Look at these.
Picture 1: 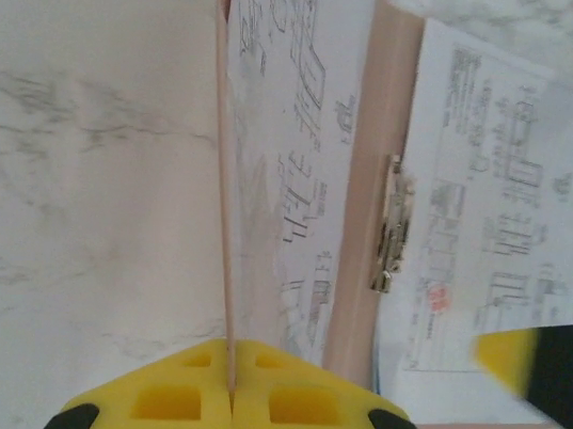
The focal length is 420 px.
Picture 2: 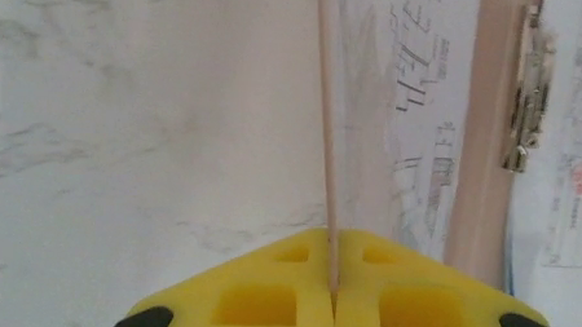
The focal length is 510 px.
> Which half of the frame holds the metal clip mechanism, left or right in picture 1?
Right.
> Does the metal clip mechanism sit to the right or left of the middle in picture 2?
Right.
